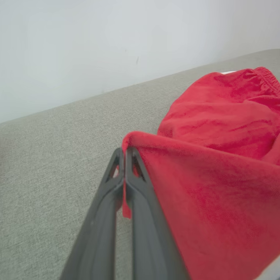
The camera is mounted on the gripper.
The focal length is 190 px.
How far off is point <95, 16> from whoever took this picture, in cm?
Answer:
About 42.4 centimeters.
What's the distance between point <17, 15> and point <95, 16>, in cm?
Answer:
Around 16.8 centimeters, point to point.
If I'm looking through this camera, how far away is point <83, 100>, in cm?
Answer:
It's about 35.3 centimeters away.
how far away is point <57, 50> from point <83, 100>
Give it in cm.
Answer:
Roughly 17.3 centimeters in a straight line.
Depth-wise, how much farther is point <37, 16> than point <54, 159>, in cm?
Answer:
15.6 centimeters farther.
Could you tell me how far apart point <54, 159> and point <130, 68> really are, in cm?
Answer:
Straight line: 39.9 centimeters.
